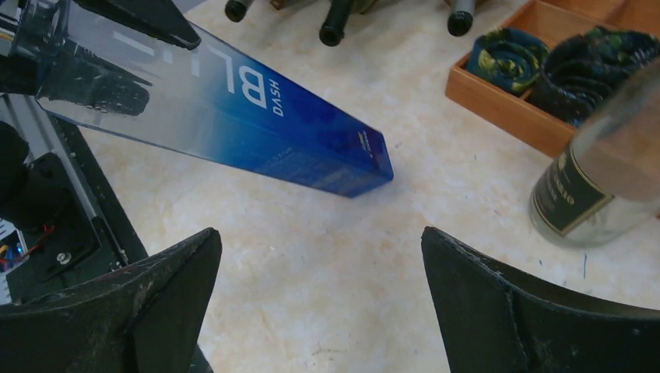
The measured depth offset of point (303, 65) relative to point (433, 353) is 21.2 cm.
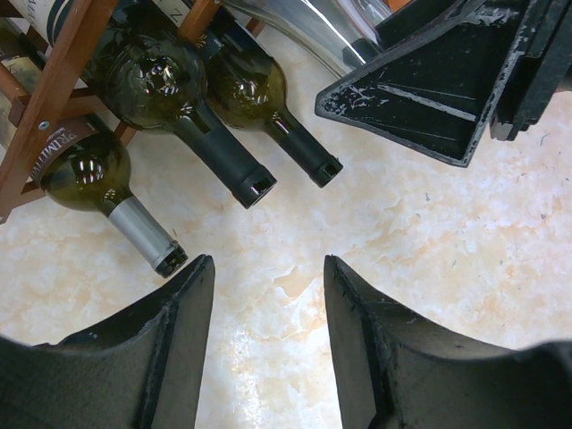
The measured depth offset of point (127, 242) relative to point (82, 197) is 8.6 cm.
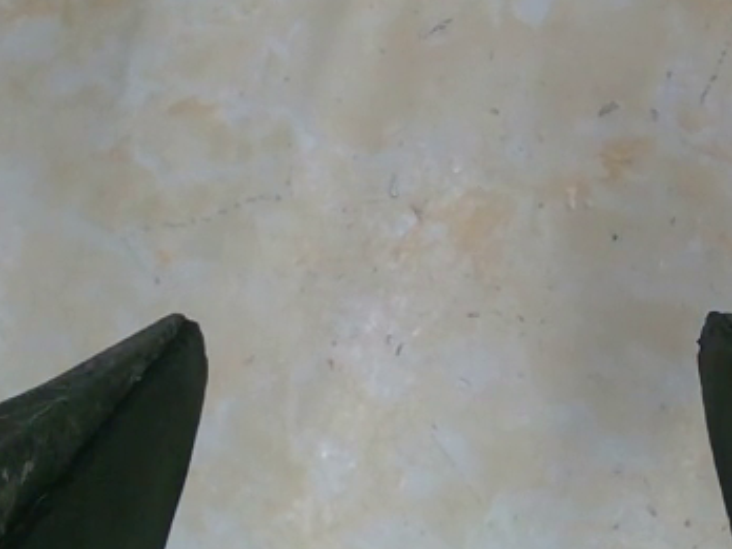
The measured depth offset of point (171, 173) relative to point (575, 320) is 7.4 cm.
